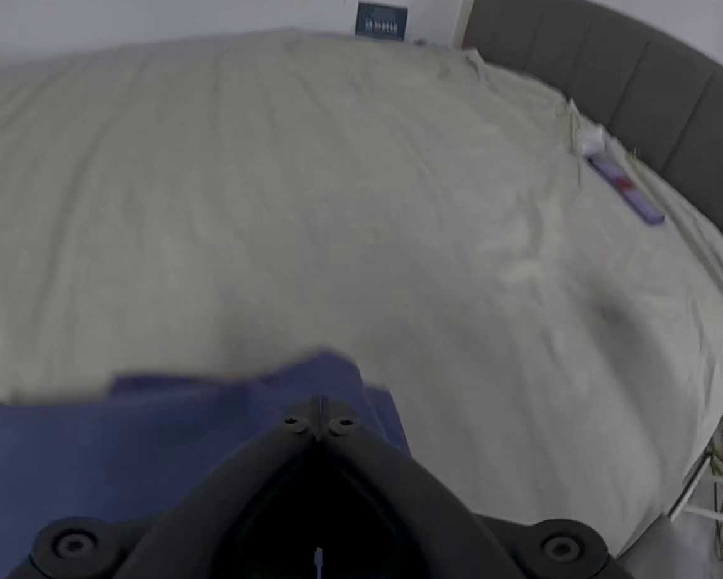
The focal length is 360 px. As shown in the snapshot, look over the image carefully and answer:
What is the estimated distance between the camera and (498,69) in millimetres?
773

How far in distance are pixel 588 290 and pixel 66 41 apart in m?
1.295

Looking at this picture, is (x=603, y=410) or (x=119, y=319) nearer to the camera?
(x=119, y=319)

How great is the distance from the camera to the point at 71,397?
0.161 m

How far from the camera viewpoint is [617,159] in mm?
551

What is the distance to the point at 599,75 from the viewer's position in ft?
1.901

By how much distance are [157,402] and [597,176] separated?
65.7 cm

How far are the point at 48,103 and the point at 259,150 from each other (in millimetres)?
408

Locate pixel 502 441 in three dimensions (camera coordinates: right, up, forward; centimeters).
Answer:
(9.4, -10.1, 21.3)

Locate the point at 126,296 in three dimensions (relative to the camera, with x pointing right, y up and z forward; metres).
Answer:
(-0.162, -0.009, 0.212)

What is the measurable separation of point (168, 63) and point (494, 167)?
24.03 inches

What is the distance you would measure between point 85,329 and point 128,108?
1.182ft

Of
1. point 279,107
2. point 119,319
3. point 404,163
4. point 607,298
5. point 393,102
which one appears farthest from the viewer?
point 393,102

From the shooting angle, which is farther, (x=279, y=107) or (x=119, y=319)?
(x=279, y=107)

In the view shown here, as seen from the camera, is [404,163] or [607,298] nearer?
[607,298]

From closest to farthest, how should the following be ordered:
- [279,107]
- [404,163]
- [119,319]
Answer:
[119,319]
[404,163]
[279,107]

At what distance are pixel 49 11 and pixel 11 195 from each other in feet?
2.855

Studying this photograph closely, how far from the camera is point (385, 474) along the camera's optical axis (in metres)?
0.075

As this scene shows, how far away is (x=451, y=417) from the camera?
0.217 meters

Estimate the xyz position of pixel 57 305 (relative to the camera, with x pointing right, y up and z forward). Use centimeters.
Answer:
(-21.2, -1.9, 19.0)

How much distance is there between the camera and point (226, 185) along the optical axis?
30.7 cm

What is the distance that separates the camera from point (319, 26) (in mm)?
876

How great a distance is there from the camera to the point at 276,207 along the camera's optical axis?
0.302m
